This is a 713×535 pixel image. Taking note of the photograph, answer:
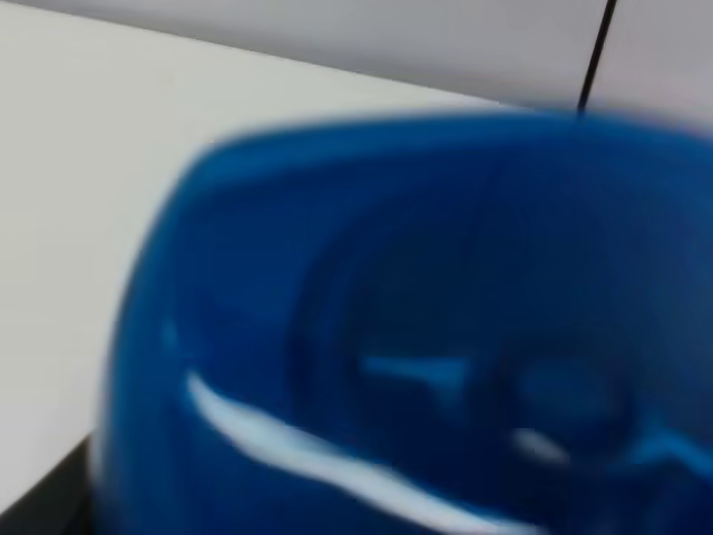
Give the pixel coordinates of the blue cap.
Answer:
(423, 336)

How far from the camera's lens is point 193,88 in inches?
12.23

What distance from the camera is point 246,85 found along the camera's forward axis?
31.2 cm

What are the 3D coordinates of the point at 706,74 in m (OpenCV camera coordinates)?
(0.151, -0.085, 0.289)

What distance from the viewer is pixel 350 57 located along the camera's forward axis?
0.338 meters

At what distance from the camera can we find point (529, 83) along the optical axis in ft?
1.046

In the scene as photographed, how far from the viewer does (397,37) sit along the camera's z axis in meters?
0.322

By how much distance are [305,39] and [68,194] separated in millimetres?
142

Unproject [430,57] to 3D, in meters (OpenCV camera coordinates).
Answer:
(0.037, -0.104, 0.325)

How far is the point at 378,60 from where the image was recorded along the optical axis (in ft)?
1.097

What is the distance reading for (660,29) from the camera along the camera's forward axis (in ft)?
0.922

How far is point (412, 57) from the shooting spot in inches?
12.90
